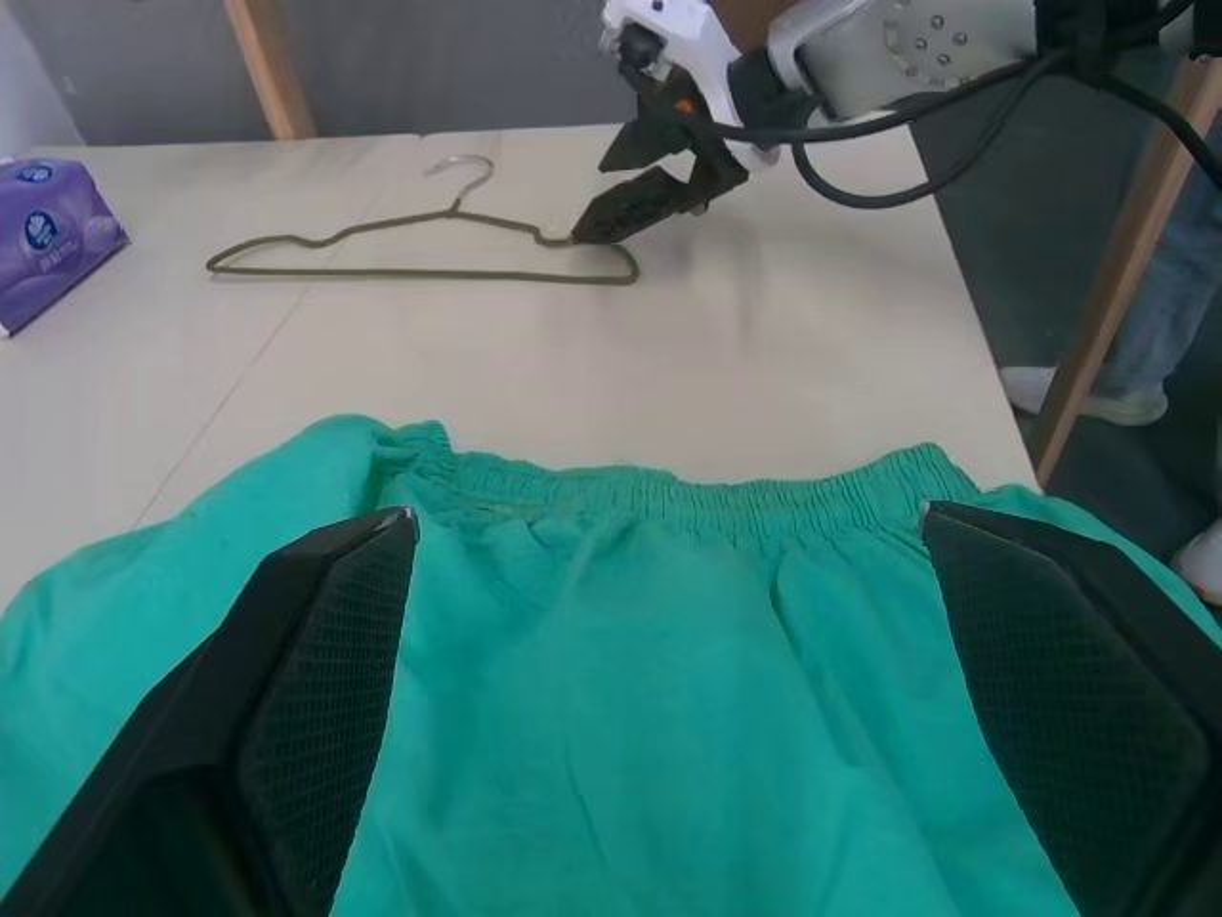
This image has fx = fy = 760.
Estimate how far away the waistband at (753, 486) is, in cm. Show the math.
Actual size ≈ 20.4 cm
Edges: (410, 472), (975, 496)
Apparent size = √((975 - 410)² + (496 - 472)²) = 566 px
Distance from the camera = focal length × actual size / apparent size = 760 × 20.4 / 566 = 27.4 cm
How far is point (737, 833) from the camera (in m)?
0.18
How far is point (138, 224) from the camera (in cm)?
55.1
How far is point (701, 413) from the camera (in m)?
0.34
